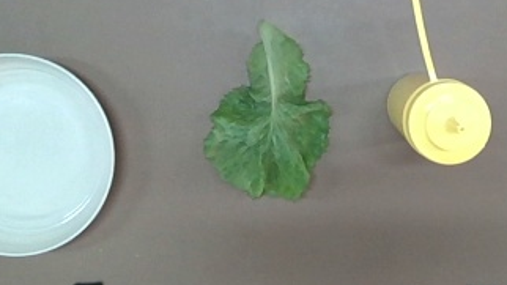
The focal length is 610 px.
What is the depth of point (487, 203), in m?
0.616
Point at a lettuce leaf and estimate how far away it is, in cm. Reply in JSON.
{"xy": [266, 142], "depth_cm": 59.3}
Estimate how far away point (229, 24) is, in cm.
60.7
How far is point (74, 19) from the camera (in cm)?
60.5
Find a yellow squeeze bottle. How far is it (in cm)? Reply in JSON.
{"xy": [444, 118], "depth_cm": 43.8}
